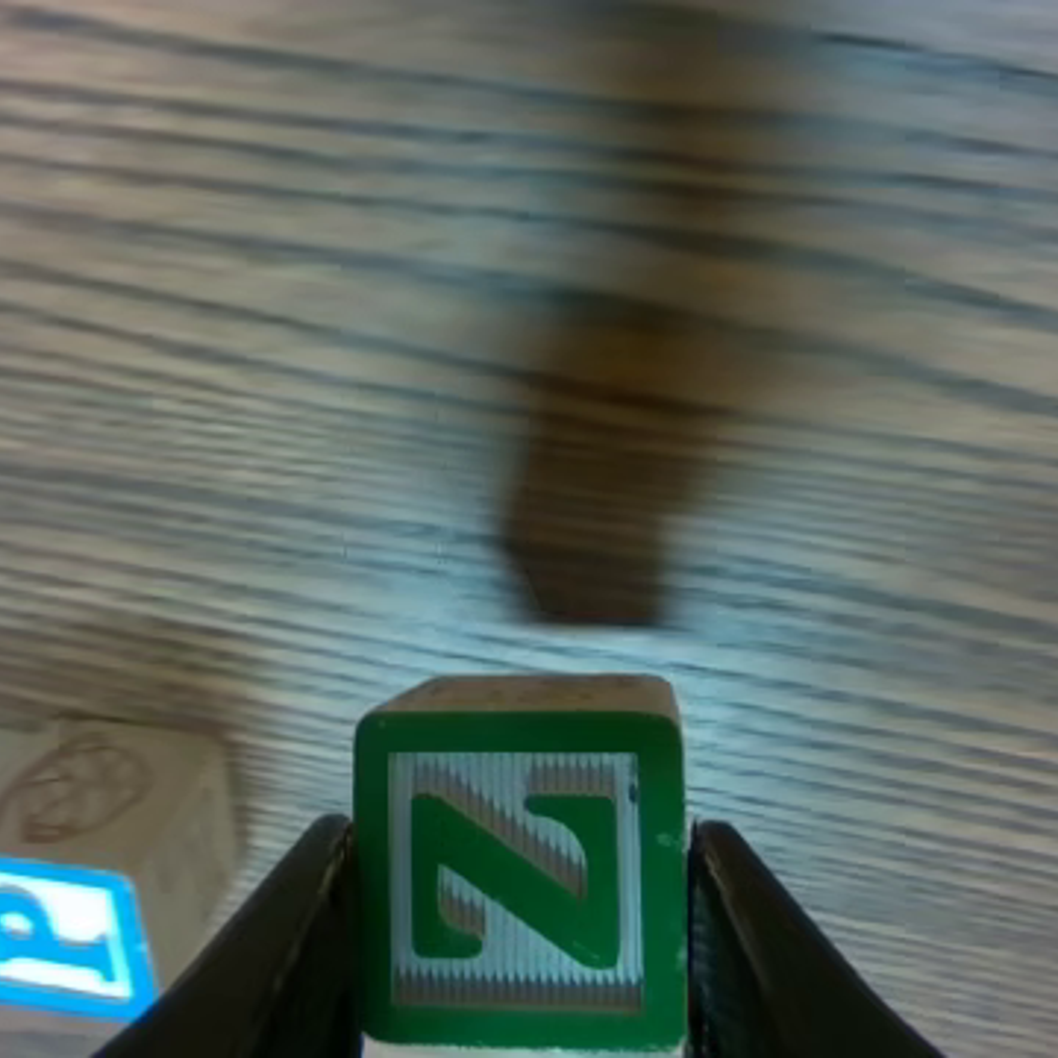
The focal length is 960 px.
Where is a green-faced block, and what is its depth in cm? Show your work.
Pixel: (518, 768)
Endpoints: (360, 862), (683, 862)
Apparent size = 683 − 360 = 323 px
Physical size ≈ 2.9 cm
Depth = focal length × physical size ÷ apparent size = 960 × 2.9 ÷ 323 = 8.6 cm
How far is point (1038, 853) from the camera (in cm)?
13.7
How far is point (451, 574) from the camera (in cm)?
13.1
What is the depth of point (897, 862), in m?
0.142
